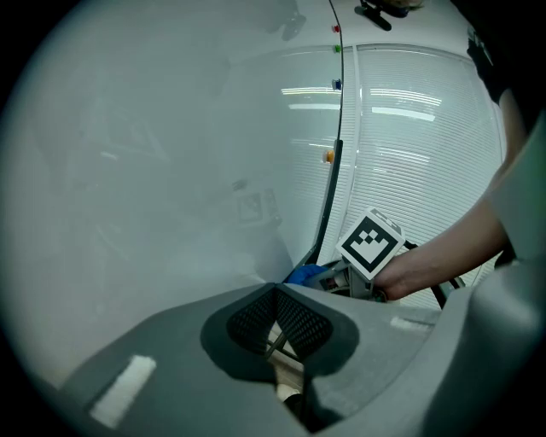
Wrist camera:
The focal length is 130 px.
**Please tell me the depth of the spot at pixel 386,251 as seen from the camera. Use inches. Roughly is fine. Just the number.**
4

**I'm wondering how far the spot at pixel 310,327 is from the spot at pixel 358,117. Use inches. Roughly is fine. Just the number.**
40

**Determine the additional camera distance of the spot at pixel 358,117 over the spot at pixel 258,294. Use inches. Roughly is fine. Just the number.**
20

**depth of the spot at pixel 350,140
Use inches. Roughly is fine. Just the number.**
26

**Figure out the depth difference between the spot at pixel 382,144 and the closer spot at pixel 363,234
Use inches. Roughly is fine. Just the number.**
17

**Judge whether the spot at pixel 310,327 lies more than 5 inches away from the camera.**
no

